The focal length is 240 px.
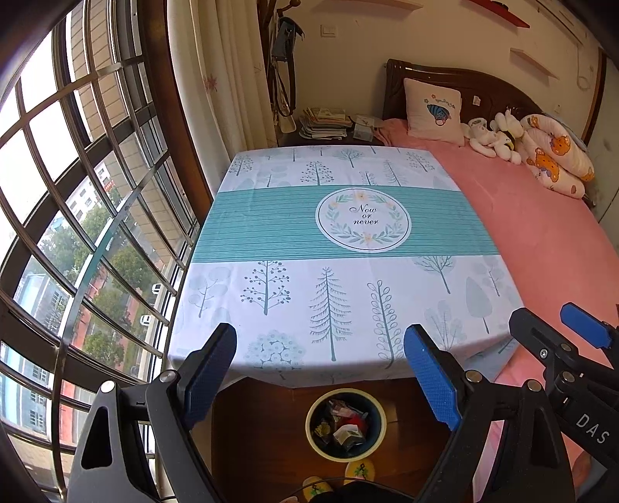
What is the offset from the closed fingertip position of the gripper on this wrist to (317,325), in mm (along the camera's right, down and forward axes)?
(-6, 68, 252)

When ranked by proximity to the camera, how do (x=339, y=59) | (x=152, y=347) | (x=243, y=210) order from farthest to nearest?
1. (x=339, y=59)
2. (x=152, y=347)
3. (x=243, y=210)

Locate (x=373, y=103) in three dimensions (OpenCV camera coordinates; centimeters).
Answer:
(34.8, -107.7, 132.9)

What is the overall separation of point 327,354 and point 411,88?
4.796 feet

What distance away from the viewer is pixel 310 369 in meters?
0.34

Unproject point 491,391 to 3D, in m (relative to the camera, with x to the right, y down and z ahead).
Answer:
(0.063, 0.048, 0.062)

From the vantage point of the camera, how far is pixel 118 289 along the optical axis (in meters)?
0.52

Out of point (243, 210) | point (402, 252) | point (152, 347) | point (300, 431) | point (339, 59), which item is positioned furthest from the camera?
point (339, 59)

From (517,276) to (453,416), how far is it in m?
0.81

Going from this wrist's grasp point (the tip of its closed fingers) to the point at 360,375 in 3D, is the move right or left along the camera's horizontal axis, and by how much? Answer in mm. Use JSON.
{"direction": "right", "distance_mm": 66}

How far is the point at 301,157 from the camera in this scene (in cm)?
70.2

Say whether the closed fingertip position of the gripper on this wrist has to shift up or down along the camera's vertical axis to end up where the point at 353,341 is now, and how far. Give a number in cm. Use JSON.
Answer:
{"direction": "down", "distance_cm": 9.1}

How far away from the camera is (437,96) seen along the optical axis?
1.04 m

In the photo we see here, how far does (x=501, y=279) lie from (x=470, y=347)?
19.3cm

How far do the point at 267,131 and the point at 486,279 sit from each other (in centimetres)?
99.6

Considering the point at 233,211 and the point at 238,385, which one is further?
the point at 238,385

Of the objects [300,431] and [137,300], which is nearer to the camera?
[137,300]

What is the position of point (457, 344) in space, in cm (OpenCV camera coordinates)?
(23.4, 14.1, 34.7)

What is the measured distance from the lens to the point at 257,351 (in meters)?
0.35

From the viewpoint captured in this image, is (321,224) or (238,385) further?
(238,385)

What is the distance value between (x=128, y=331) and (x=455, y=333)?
0.86 meters

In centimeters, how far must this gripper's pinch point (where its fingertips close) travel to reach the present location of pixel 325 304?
27.8

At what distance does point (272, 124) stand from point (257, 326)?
94.3cm

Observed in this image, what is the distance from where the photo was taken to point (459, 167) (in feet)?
3.19

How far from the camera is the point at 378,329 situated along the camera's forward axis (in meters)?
0.38

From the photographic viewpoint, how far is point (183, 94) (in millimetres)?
534

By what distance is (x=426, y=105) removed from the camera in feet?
3.47
